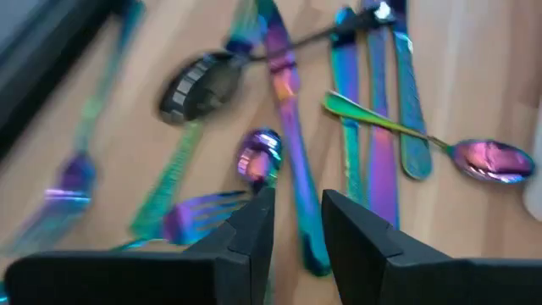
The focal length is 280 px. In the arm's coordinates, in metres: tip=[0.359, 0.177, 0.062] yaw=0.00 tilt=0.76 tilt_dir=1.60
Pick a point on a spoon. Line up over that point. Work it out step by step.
Spoon: at (489, 160)
Spot straight below the gripper: (294, 227)
Gap right in the picture ~ 0.125 m
Gap up in the picture ~ 0.040 m
Picture right, in the arm's axes = (cos(yaw), sin(yaw)) = (cos(0.00), sin(0.00)) = (1.000, 0.000)
Picture up, in the arm's axes = (-sin(yaw), cos(yaw)) = (0.000, 1.000)
Move = gap right * picture right + gap up * picture up = 0.125 * (1.000, 0.000) + 0.040 * (0.000, 1.000) = (0.125, 0.040) m
Goal = tip + move = (0.359, 0.177) + (0.125, 0.040) = (0.484, 0.217) m
Length of the move = sqrt(0.125**2 + 0.040**2) = 0.131 m
Lined up to begin with (within 0.02 m)? 0.131 >= 0.02, so no
